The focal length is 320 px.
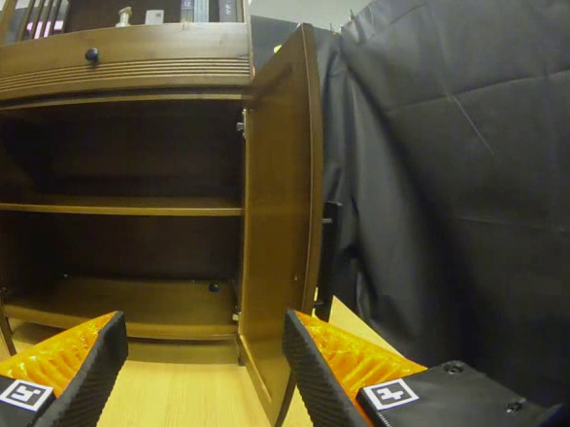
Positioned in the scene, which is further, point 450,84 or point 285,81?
point 450,84

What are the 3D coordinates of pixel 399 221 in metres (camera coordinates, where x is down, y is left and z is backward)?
(0.039, -0.406, -1.045)

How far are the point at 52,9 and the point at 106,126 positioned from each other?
0.499m

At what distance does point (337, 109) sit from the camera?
4.256 ft

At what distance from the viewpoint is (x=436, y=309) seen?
917 millimetres

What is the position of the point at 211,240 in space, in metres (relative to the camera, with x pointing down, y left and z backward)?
(0.094, 0.221, -0.927)

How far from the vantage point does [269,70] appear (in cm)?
35.8

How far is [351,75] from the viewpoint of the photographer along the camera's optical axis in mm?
1223

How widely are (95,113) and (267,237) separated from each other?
45.8 cm

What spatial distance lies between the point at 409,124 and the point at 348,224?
511mm

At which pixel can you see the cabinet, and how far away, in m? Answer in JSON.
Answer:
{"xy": [126, 169], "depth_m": 0.763}

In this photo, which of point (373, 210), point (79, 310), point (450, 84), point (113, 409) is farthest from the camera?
point (373, 210)

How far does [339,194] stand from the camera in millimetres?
1312

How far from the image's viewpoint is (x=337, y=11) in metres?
1.363

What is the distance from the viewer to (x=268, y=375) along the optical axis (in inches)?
15.46

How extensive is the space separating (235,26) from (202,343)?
787 millimetres

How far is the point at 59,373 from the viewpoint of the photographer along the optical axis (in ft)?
0.240

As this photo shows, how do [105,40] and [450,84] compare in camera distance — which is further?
[450,84]
